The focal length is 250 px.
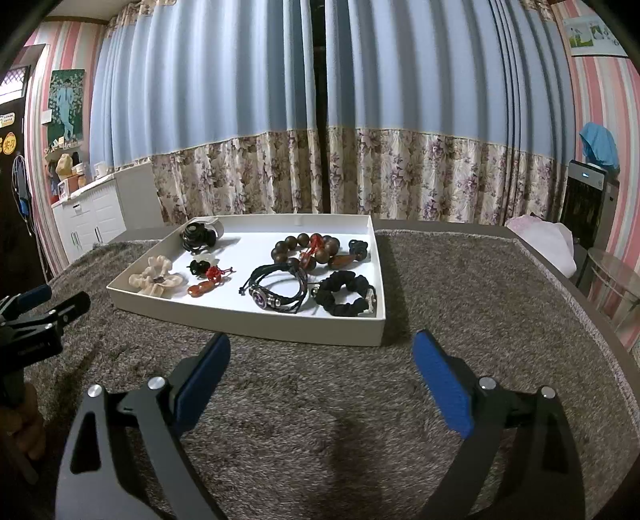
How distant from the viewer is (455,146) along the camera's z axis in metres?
1.26

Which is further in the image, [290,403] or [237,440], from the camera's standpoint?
[290,403]

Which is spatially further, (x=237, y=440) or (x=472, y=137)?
(x=472, y=137)

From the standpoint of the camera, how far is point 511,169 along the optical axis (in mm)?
1205

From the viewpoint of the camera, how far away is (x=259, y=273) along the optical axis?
27.9 cm

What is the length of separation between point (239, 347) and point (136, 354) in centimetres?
11.4

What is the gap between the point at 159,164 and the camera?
1.37 meters

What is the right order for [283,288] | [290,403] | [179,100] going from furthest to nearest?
[179,100]
[283,288]
[290,403]

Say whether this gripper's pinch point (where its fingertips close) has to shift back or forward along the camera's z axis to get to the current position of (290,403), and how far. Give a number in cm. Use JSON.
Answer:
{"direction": "forward", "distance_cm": 2.8}

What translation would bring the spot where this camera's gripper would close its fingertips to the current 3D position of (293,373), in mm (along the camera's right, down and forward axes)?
(-23, 51, 52)

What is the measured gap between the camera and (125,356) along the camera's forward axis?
179 mm

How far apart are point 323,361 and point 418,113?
1501 millimetres

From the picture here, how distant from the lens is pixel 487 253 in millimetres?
338

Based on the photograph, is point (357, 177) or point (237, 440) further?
point (357, 177)

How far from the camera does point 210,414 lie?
0.14 m

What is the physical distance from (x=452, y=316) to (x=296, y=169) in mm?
1341

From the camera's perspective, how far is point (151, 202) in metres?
1.15

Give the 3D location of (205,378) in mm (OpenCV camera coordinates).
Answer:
(-43, 42, 77)

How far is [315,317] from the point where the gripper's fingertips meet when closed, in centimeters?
6.1

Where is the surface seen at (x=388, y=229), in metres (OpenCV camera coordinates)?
(0.123, -0.064, 0.442)

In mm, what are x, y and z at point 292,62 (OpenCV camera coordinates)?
(-167, -1170, 1079)

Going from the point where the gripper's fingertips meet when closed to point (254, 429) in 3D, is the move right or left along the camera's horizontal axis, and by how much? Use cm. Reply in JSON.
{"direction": "left", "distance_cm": 4.7}

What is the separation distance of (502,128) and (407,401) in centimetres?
173.7

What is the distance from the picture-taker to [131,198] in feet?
3.25

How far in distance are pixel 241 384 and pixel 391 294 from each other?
0.593 ft

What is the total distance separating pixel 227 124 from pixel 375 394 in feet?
5.30

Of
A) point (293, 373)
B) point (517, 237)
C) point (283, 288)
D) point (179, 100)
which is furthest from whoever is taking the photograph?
point (179, 100)
